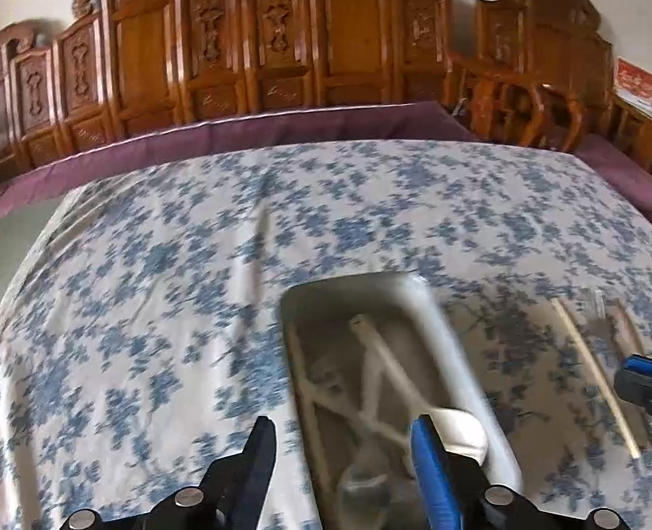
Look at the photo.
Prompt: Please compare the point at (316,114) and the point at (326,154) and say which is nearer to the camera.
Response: the point at (326,154)

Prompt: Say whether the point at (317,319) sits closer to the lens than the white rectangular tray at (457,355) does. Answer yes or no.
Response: no

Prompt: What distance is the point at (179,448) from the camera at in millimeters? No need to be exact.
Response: 241 millimeters

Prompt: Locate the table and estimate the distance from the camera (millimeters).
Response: (163,258), 411 millimeters

